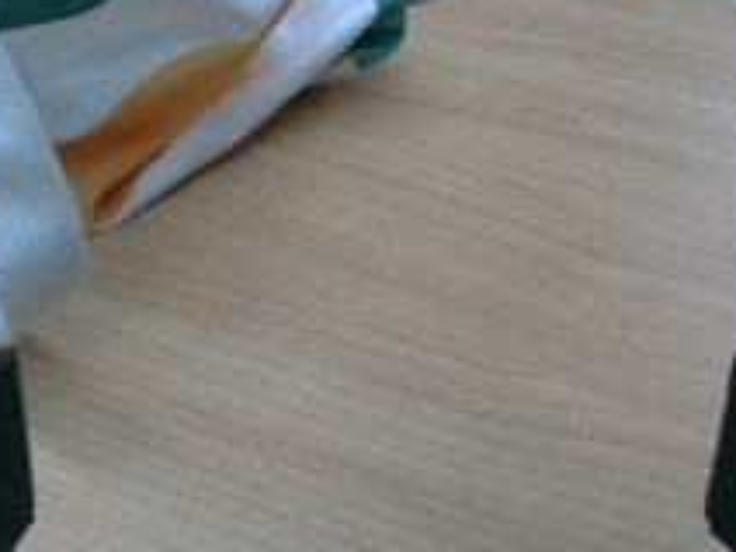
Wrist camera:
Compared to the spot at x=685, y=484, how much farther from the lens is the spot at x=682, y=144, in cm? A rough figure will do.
13

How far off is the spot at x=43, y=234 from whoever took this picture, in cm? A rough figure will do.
16

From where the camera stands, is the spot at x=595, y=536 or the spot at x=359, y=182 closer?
spot at x=595, y=536

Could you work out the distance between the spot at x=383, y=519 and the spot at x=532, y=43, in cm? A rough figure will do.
28

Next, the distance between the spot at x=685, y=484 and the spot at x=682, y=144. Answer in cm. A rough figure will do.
17

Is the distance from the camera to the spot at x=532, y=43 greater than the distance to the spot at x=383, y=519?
yep

